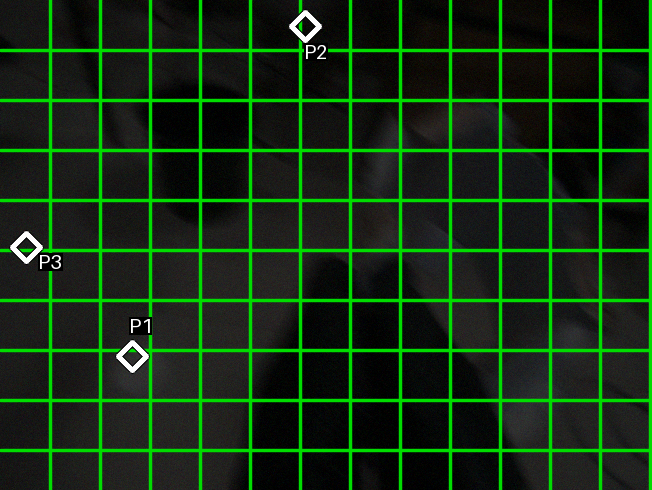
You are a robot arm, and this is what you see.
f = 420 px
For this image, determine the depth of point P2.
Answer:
91.9 cm
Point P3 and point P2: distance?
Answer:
77.1 cm
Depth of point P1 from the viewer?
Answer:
79.5 cm
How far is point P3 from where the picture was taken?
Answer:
89.7 cm
